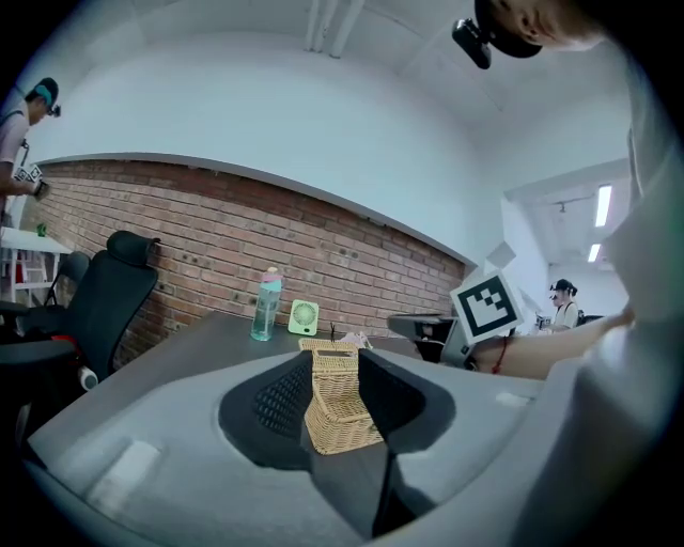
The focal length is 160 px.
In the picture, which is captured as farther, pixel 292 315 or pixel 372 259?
pixel 372 259

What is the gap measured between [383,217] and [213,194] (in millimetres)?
907

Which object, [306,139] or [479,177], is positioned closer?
[306,139]

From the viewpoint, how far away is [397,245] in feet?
3.283

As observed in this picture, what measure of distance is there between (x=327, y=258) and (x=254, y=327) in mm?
488

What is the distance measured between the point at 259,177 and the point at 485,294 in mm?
897

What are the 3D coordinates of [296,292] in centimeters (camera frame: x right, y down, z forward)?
(-22.5, 10.5, 79.9)

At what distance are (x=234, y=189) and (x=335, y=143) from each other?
0.574 metres

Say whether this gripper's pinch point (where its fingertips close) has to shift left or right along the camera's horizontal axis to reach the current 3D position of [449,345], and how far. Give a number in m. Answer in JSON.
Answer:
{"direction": "right", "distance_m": 0.117}

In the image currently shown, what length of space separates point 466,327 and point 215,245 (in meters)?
0.935

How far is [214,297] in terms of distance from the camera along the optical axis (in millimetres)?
665

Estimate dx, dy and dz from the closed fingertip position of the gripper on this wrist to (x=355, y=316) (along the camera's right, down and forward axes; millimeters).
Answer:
(76, 207, 795)

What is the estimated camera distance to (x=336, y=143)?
0.718 meters

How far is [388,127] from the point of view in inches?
32.58

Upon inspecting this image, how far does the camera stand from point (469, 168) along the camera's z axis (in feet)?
3.731

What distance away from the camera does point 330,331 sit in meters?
0.851

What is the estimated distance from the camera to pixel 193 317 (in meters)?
0.624

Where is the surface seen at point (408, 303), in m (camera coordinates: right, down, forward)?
(0.461, 0.220, 1.034)

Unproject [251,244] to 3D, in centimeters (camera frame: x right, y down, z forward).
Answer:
(-43.7, -13.6, 72.7)

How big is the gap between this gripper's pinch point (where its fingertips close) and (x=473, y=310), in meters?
0.142

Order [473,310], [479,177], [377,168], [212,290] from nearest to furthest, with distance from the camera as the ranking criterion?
[473,310] < [212,290] < [377,168] < [479,177]

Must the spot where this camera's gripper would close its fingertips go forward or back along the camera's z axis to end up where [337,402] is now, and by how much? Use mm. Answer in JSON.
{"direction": "forward", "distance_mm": 194}

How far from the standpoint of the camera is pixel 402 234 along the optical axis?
3.329 feet

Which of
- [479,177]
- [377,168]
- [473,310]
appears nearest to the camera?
[473,310]

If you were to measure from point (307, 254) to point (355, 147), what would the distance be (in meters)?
0.645

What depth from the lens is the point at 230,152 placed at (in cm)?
55.5

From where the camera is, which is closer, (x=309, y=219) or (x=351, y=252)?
(x=309, y=219)
